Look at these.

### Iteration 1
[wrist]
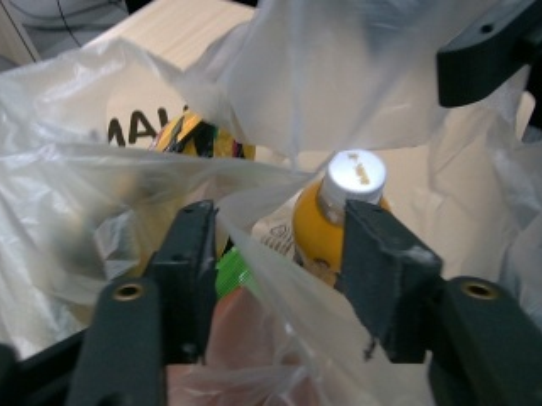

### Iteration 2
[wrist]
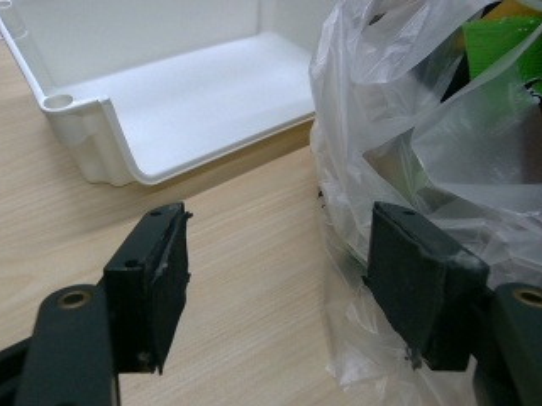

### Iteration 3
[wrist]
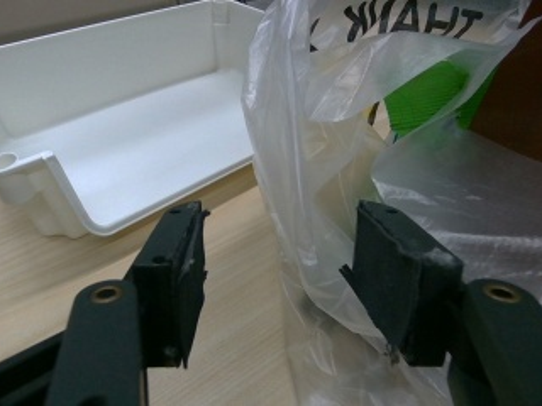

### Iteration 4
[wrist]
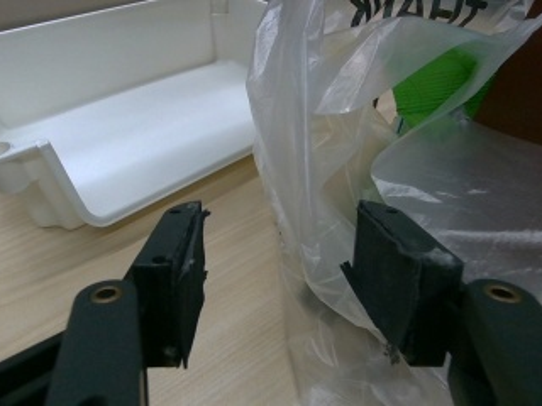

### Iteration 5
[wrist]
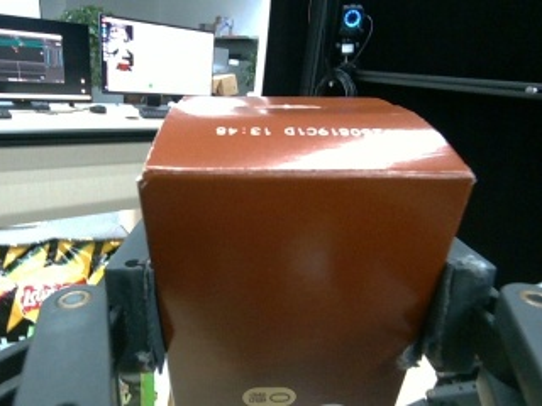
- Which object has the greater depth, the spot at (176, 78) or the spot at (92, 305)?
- the spot at (176, 78)
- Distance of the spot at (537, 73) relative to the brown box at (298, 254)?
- 120.7 centimetres
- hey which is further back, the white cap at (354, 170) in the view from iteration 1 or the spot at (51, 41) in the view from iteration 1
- the spot at (51, 41) in the view from iteration 1
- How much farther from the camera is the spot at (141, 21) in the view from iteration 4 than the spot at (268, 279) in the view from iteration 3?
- 13.5 centimetres
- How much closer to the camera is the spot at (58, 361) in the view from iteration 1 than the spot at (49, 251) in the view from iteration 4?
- 17.5 centimetres
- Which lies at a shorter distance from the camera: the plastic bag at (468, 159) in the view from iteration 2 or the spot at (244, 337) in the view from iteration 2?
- the plastic bag at (468, 159) in the view from iteration 2
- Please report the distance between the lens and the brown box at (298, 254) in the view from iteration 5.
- 7.0 centimetres
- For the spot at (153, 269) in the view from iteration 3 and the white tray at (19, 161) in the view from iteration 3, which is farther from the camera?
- the white tray at (19, 161) in the view from iteration 3
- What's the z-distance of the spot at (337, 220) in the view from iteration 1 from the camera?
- 20.4 centimetres
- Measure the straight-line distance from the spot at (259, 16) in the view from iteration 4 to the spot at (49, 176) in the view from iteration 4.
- 28.1 centimetres
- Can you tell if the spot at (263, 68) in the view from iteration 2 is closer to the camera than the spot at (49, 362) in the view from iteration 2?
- no
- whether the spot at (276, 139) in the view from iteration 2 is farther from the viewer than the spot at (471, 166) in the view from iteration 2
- yes
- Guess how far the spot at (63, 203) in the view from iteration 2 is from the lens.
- 25.0 centimetres
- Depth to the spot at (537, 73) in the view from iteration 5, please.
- 99.6 centimetres
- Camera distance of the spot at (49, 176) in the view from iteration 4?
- 20.5 centimetres
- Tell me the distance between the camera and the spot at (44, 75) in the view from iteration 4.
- 33.6 centimetres
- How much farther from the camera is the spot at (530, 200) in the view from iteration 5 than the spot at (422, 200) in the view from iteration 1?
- 68.4 centimetres
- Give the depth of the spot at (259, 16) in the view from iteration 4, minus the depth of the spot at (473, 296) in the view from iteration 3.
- 31.8 centimetres
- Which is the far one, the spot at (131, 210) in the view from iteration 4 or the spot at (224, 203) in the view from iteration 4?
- the spot at (224, 203) in the view from iteration 4
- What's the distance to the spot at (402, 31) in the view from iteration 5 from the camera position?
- 122.9 centimetres
